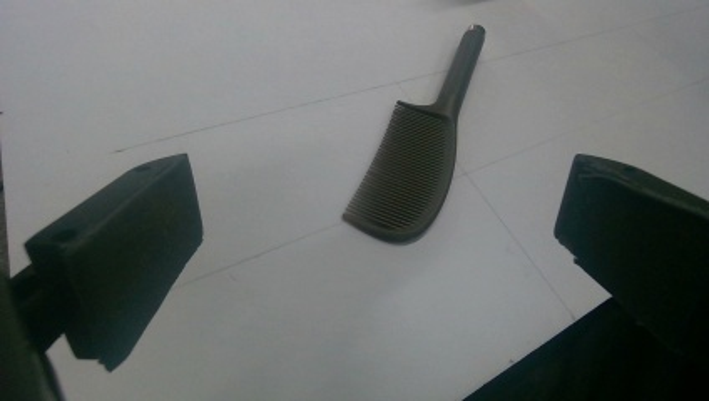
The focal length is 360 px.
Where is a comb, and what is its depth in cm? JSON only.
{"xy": [410, 171], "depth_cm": 23.7}
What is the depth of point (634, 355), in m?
0.198
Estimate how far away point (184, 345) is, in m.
0.164
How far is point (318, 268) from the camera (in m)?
0.195
